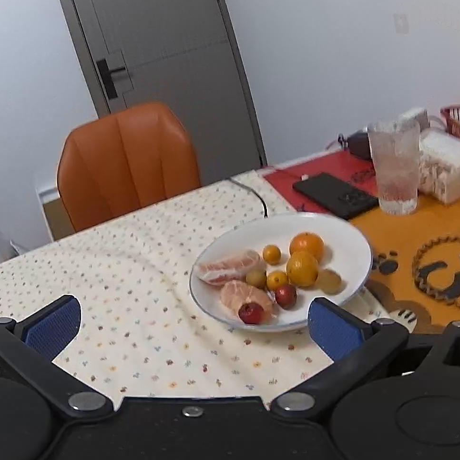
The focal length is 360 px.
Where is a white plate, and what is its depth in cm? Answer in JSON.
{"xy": [348, 255], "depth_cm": 38.2}
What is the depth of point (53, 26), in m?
1.689
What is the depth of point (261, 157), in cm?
222.2
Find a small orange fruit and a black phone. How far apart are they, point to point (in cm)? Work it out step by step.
Small orange fruit: pixel (302, 266), depth: about 36.9 cm
Black phone: pixel (342, 199), depth: about 52.1 cm
Offset in the image plane: about 14.0 cm
Depth offset = 52.1 - 36.9 = 15.2 cm
Distance = sqrt(offset in the image plane^2 + depth offset^2) = sqrt(14.0^2 + 15.2^2) = 20.7 cm
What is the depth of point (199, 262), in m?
0.418
